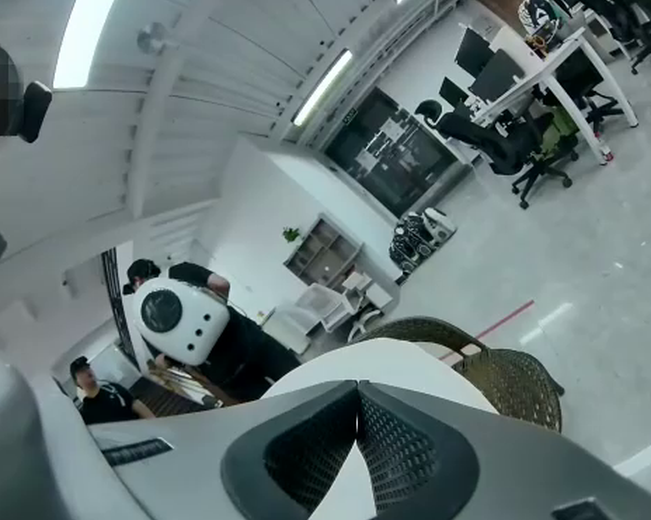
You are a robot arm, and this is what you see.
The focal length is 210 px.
Can you tell how far the spot at (392,292) is from the camera?
1.98 m.
How much distance separates the camera from the spot at (404,159)?
3.70 m.
Point to a chair.
(515,383)
